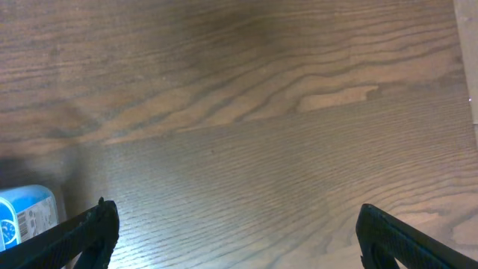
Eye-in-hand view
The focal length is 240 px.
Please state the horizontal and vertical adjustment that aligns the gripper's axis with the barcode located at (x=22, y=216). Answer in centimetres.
Left by 17.4 cm; down by 7.1 cm
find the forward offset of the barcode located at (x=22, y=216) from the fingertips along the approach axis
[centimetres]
Approximately 7.6 cm
